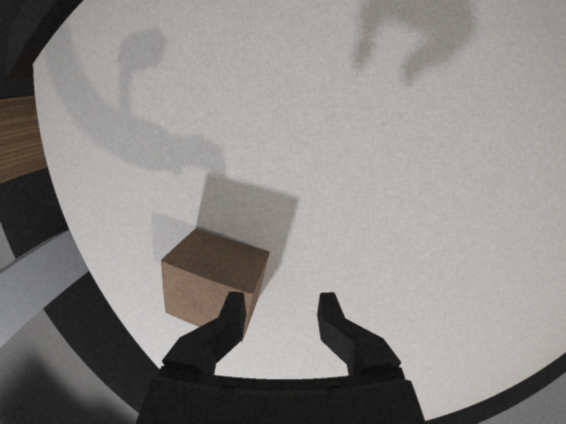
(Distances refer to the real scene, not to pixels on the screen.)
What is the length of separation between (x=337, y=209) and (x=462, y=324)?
0.286 metres

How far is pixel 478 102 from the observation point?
170mm

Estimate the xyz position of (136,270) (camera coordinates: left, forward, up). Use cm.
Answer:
(23.0, 31.7, -9.2)

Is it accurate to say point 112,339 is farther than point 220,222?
Yes

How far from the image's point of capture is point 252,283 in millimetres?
208

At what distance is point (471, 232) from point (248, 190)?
263 mm

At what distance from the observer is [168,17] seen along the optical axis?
0.603 ft

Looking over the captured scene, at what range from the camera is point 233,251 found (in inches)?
9.73

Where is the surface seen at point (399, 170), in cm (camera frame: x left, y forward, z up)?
(-11.4, 21.2, 4.0)

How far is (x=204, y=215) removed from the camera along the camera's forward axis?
262 millimetres

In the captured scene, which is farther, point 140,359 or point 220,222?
point 140,359

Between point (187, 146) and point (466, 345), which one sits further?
point (466, 345)

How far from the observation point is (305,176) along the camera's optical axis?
22.9 centimetres

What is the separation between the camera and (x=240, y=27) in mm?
184

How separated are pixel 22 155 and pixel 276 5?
171.0 cm

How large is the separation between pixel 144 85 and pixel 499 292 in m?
0.557

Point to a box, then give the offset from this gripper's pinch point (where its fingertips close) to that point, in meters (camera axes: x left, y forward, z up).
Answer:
[210,276], offset (0.064, 0.090, -0.012)

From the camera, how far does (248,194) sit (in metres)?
0.245
